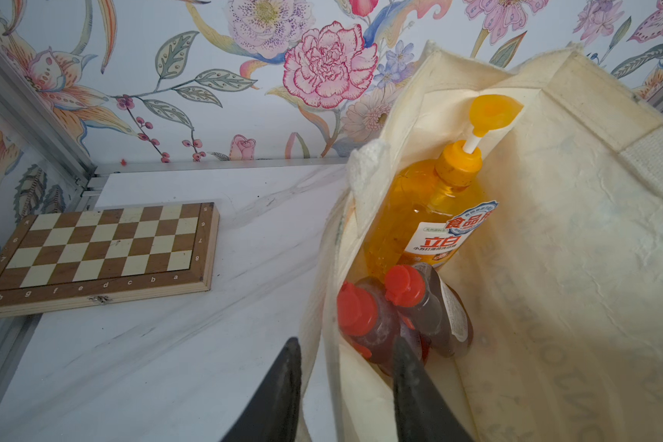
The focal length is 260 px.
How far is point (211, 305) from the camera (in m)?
0.34
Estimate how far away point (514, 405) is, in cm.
25.1
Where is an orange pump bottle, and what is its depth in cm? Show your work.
Location: (438, 205)
Edge pixels: (416, 162), (481, 223)
Apparent size = √((481 − 416)² + (223 − 162)²) = 89 px
Actual size ≈ 8.0 cm
Depth = focal length × actual size / apparent size = 260 × 8.0 / 89 = 23.4 cm
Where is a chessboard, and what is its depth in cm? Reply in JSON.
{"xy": [88, 257], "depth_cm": 32.5}
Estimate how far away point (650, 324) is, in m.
0.17
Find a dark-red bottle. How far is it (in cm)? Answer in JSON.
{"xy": [418, 292], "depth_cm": 19.4}
